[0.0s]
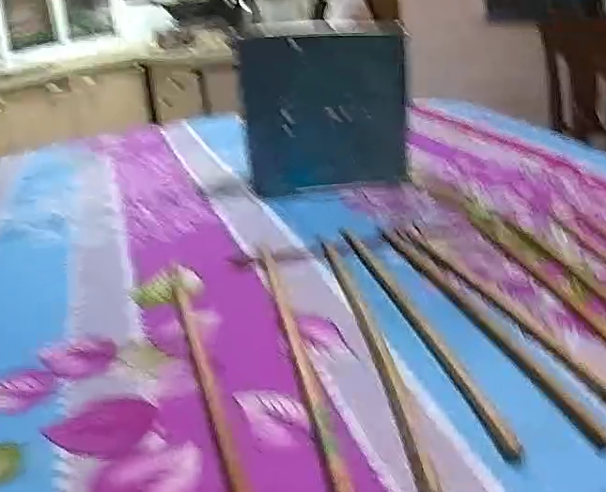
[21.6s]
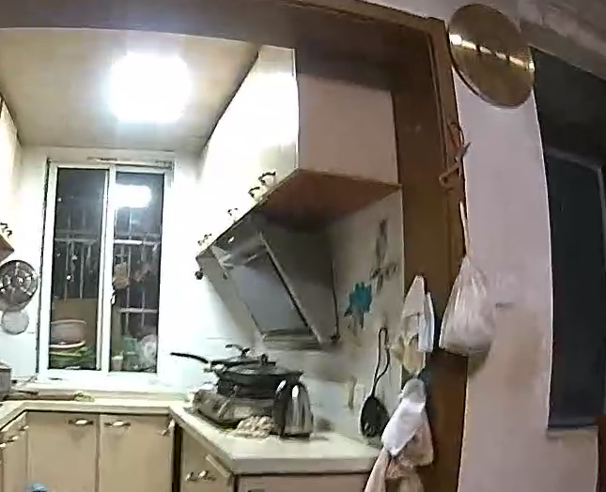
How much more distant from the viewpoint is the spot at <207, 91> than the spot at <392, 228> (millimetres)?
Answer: How much farther the spot at <207, 91> is than the spot at <392, 228> from the camera: 780 millimetres.
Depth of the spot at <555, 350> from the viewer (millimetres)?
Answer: The distance from the camera to the spot at <555, 350> is 1778 millimetres.
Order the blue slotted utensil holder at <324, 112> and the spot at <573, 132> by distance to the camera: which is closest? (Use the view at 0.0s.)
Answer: Of the blue slotted utensil holder at <324, 112> and the spot at <573, 132>, nearest the camera position is the blue slotted utensil holder at <324, 112>.
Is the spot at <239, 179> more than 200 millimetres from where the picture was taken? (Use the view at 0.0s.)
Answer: yes
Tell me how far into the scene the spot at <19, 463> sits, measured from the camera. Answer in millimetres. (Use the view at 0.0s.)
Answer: The distance between the lens and the spot at <19, 463> is 203 millimetres.
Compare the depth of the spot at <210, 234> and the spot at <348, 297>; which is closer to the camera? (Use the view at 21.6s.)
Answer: Of the spot at <210, 234> and the spot at <348, 297>, the camera is closer to the spot at <348, 297>.
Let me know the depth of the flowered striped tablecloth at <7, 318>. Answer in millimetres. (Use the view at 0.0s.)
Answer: The flowered striped tablecloth at <7, 318> lies at roughly 318 millimetres from the camera.
